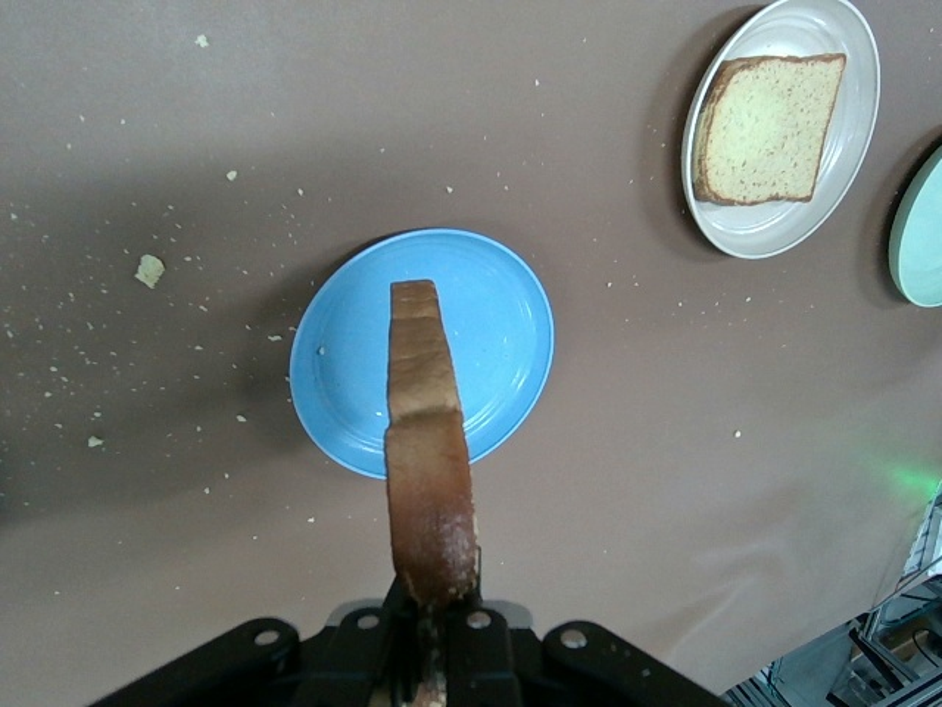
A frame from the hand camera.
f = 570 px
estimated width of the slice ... 0.7 in
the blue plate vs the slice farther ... The blue plate
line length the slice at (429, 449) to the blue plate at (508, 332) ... 12.9 in
